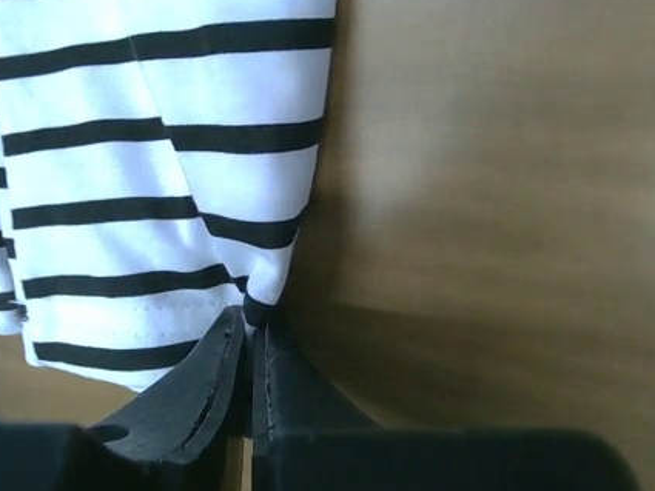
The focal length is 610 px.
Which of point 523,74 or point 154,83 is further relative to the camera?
point 154,83

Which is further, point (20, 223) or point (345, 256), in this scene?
point (20, 223)

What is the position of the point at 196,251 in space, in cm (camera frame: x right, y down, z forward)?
(-3.2, 0.1, 14.4)

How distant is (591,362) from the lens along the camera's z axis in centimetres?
11.8

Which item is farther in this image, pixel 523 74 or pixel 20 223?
pixel 20 223

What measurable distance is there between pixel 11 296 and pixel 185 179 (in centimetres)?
8.0

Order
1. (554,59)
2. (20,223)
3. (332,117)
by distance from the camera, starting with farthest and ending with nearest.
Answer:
(20,223)
(332,117)
(554,59)

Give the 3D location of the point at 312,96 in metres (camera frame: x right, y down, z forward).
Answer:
(-0.003, -0.029, 0.120)

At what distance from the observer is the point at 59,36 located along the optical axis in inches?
5.48

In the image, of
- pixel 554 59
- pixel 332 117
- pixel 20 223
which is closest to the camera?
pixel 554 59

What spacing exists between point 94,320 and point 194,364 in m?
0.065

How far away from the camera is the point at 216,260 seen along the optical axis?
144 millimetres

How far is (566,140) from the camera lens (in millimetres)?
106

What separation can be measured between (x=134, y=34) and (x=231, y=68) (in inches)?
1.08

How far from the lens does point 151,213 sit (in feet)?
0.471

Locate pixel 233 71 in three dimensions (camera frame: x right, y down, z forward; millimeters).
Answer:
(-19, -34, 119)

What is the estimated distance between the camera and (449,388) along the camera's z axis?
0.439 ft

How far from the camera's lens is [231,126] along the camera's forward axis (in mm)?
123

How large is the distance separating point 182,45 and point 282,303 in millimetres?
63

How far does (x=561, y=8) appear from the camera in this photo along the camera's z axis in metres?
0.099

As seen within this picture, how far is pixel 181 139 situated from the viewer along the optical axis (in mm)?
131

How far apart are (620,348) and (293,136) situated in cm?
7.3

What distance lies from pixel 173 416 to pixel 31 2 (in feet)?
0.367
